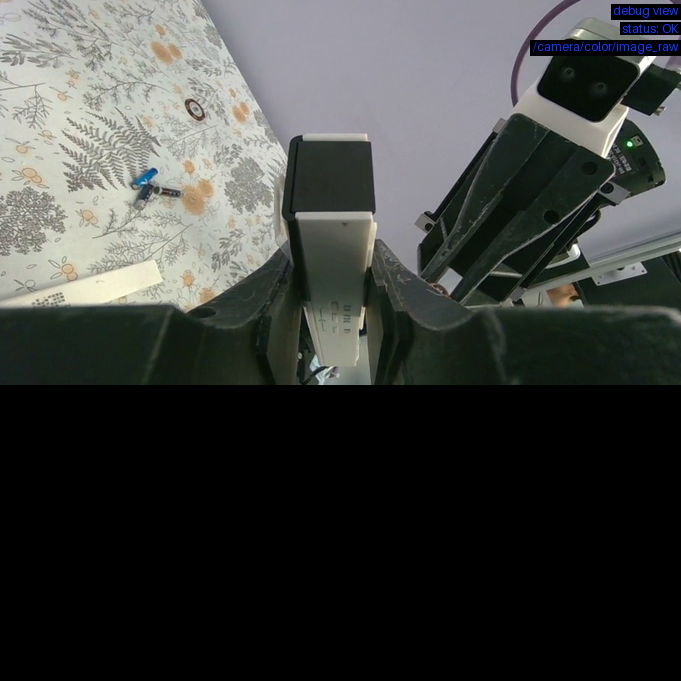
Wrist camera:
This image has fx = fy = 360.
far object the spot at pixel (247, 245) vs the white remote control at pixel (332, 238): the spot at pixel (247, 245)
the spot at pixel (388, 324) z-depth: 7.3 cm
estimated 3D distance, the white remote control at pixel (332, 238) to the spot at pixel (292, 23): 80.7 cm
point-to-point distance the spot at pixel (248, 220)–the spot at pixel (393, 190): 37.6 cm
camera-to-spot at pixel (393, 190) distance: 85.5 cm
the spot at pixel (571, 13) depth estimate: 67.4 cm
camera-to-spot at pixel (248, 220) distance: 61.1 cm
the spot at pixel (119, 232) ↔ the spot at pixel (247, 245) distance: 21.4 cm
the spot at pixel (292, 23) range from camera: 79.7 cm
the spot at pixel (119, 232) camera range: 38.9 cm
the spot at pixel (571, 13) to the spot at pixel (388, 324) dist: 82.0 cm
